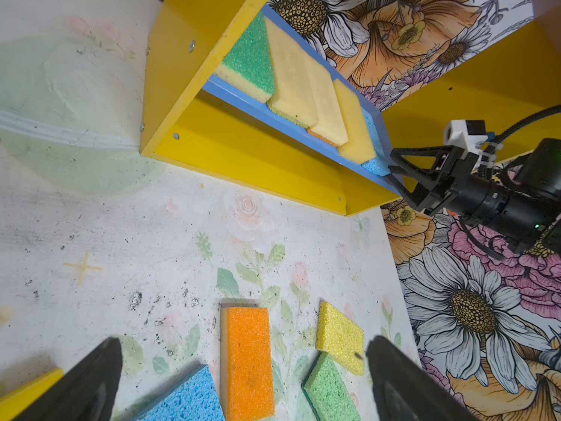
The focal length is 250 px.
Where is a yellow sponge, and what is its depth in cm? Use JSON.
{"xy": [359, 152], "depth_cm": 36.9}
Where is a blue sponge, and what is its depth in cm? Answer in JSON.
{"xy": [186, 418], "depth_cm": 25.1}
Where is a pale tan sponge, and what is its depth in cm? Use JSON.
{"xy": [291, 103], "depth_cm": 27.7}
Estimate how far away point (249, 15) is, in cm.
18.1
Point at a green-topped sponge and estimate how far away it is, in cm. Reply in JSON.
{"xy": [324, 387], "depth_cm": 38.0}
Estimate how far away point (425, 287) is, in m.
0.75
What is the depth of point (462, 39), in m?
0.57
